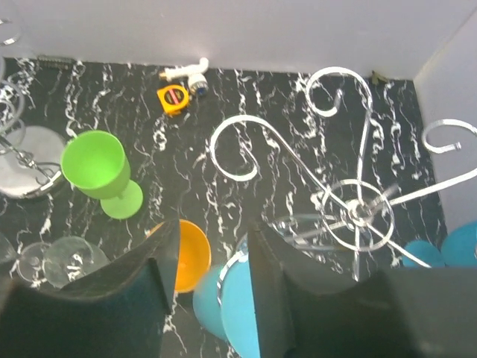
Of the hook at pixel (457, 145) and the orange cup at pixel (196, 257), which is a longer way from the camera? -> hook
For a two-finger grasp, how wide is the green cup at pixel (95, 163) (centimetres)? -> 7.5
